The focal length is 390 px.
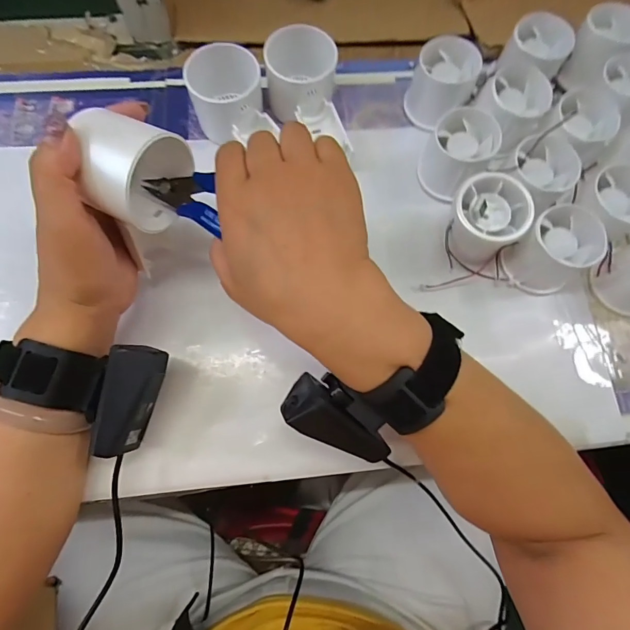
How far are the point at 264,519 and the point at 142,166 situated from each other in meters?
0.598

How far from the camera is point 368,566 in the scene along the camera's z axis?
40.7 cm

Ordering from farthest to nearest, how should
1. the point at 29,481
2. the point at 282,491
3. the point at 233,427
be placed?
the point at 282,491, the point at 233,427, the point at 29,481

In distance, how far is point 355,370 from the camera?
0.658 ft

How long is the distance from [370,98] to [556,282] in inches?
9.35

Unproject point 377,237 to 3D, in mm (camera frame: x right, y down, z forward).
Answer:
(54, -67, 338)

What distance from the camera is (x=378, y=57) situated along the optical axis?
0.393 m

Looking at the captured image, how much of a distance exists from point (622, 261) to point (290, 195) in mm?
267

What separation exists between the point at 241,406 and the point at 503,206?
25.2 centimetres

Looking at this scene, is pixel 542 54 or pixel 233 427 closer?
pixel 233 427

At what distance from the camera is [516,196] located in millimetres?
296

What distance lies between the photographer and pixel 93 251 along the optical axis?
0.232 m

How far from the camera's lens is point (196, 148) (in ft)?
0.820

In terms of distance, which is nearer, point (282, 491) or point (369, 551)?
point (369, 551)

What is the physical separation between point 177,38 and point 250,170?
273mm

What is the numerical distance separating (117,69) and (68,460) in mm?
353

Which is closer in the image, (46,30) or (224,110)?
(224,110)

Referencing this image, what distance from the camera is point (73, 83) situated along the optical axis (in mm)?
371

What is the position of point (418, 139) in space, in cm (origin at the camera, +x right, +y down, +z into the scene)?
(9.5, -16.0, 36.1)

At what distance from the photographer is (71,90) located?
36.9cm

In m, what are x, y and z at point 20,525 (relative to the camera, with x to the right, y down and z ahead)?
(-0.171, 0.122, 0.228)

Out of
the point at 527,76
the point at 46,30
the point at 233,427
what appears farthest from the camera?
the point at 46,30

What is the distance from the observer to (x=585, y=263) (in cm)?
29.6
